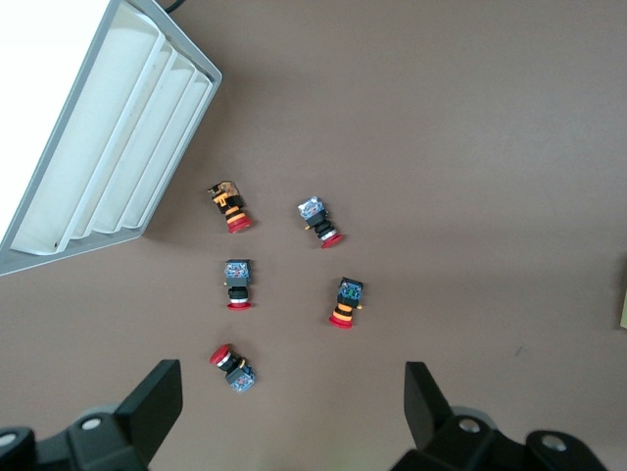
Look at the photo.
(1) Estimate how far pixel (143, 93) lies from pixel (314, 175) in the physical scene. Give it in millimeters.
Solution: roughly 268 mm
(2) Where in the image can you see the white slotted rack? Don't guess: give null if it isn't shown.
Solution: (108, 147)
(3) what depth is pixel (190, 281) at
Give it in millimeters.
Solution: roughly 622 mm
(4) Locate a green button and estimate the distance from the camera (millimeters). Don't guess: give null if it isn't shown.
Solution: null
